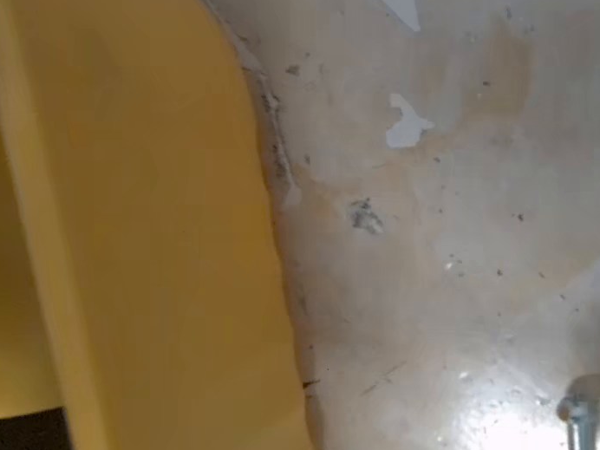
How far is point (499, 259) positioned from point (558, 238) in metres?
0.01

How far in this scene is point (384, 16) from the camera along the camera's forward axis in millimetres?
134

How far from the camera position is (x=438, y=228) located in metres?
0.13

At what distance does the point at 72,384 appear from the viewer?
0.10 meters

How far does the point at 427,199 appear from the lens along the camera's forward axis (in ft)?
0.44

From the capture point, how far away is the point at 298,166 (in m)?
0.15

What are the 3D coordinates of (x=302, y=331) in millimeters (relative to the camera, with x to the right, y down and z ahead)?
(2, 25, 154)

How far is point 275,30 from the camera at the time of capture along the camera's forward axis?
0.15m

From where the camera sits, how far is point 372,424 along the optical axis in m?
0.15

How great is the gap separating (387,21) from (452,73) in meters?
0.02

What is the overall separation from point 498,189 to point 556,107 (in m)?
0.02

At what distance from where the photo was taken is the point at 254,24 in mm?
152

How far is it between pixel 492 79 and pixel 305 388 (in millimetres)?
85

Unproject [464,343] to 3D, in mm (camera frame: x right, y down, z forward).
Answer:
(38, 26, 131)

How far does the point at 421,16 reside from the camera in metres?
0.13

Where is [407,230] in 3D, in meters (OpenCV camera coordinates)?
(0.026, 0.001, 0.136)
